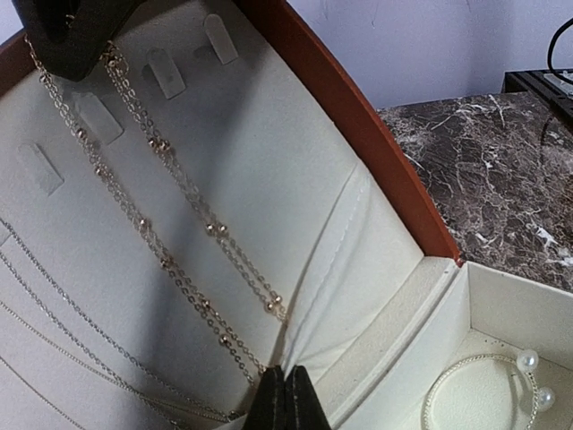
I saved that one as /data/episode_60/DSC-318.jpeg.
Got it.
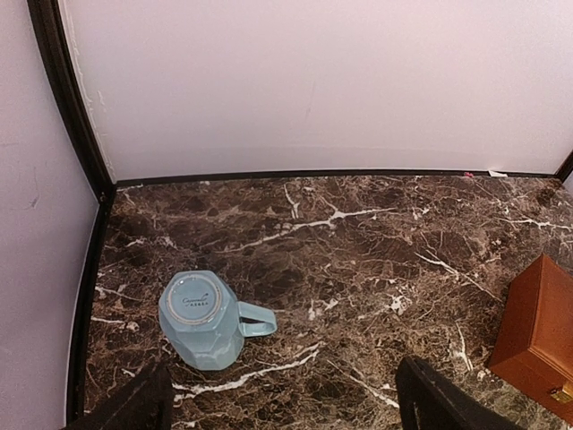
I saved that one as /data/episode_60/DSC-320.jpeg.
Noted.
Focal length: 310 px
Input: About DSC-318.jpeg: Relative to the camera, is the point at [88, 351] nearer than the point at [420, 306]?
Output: yes
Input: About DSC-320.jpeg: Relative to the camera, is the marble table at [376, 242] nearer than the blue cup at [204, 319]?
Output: no
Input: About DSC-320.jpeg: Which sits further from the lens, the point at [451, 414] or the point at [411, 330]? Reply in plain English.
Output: Between the point at [411, 330] and the point at [451, 414], the more distant from the lens is the point at [411, 330].
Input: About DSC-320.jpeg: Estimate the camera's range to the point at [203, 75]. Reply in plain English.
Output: The point at [203, 75] is at a depth of 38.4 cm.
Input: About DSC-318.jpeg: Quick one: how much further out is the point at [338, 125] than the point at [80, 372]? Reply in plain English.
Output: From the camera, the point at [338, 125] is more distant than the point at [80, 372] by 3.8 cm.
